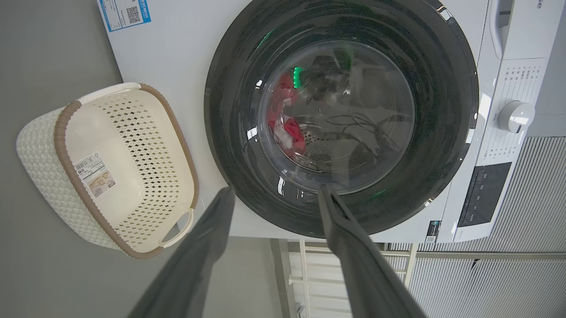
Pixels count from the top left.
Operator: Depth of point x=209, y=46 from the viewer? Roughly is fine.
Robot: About 38 cm
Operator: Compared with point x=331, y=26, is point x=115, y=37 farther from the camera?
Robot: Yes
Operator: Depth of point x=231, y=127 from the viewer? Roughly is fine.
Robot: About 40 cm
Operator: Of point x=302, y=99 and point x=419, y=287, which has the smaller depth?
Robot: Point x=302, y=99
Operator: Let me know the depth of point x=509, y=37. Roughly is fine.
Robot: About 30 cm
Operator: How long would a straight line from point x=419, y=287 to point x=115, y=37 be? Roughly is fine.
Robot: About 164 cm
